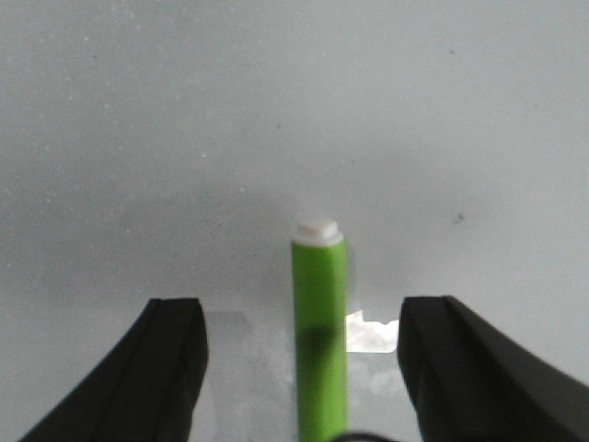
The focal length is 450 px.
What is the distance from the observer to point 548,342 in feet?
0.49

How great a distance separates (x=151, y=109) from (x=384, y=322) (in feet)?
0.32

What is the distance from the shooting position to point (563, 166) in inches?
5.55

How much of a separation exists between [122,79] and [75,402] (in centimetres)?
8.9

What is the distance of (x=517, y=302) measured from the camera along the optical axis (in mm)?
147

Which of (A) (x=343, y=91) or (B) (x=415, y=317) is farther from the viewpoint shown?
(A) (x=343, y=91)

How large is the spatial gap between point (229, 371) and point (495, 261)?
92 mm

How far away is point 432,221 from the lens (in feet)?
0.47

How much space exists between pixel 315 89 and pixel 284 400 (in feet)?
0.32

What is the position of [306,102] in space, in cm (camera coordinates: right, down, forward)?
(0.4, -3.2, 13.4)

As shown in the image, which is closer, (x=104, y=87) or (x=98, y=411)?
(x=98, y=411)

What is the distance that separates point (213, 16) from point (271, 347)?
101 mm

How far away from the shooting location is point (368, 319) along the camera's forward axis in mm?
146

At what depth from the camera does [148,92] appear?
131mm

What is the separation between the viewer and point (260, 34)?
0.427ft

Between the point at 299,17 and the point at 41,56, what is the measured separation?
7.3cm

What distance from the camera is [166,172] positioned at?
0.443 ft

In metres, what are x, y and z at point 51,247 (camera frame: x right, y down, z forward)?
(-0.072, 0.011, 0.137)

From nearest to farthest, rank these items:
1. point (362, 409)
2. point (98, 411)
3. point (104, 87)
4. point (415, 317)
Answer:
point (98, 411) → point (415, 317) → point (104, 87) → point (362, 409)

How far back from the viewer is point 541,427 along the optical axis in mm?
66

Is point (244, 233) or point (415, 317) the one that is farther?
point (244, 233)

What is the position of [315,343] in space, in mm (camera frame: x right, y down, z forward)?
(7, 40, 139)

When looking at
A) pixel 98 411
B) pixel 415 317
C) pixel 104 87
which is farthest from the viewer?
pixel 104 87
